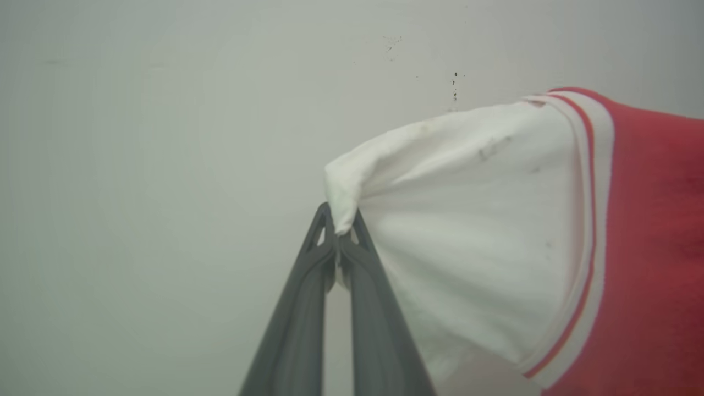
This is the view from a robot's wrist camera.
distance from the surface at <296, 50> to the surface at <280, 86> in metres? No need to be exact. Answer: 0.05 m
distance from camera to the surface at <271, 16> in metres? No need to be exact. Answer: 0.34 m
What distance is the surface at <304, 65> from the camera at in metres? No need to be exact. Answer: 0.36 m
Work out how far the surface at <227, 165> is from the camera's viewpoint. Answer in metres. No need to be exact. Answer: 0.37 m
